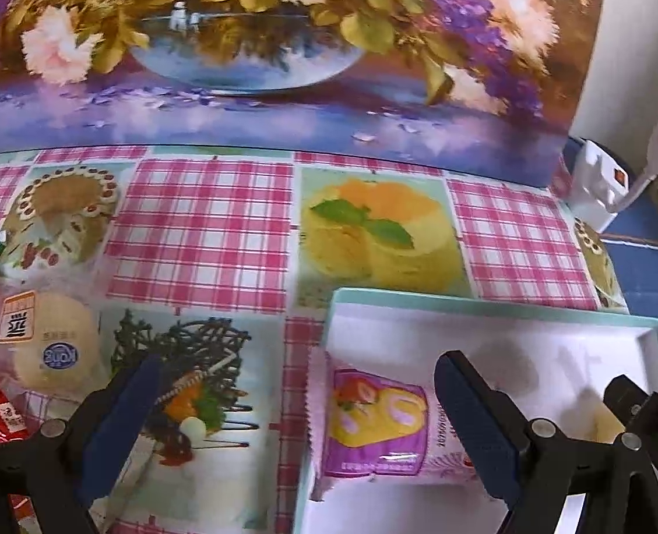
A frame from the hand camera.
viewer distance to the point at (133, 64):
20cm
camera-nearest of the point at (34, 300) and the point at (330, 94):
the point at (34, 300)
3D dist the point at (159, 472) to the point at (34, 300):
11cm
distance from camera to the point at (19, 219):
20cm
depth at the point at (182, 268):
20cm
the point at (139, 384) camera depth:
9cm
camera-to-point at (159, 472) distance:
14cm
